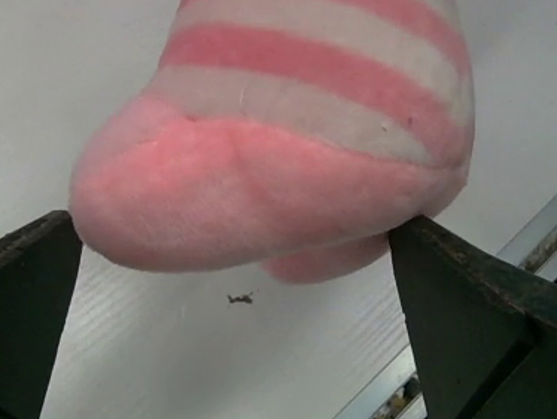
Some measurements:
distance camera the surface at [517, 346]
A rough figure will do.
In camera coordinates, the surface at [517, 346] has a depth of 8 centimetres.

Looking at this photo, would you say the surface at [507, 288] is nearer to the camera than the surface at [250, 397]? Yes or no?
Yes

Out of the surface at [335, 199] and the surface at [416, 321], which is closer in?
Of the surface at [416, 321] and the surface at [335, 199], the one nearer the lens is the surface at [335, 199].

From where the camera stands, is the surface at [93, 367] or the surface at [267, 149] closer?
Between the surface at [93, 367] and the surface at [267, 149], the one that comes first in depth is the surface at [267, 149].

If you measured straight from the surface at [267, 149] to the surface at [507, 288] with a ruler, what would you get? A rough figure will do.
Between the surface at [267, 149] and the surface at [507, 288], the distance is 5 centimetres.

